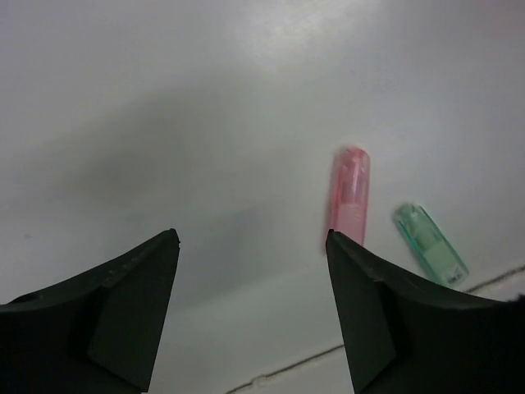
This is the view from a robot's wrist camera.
Distance the end effector must still advance to draw even with the pink marker? A rough figure will do.
0.07 meters
How far should you strafe to line up with the pink marker? A rough figure will do.
0.07 meters right
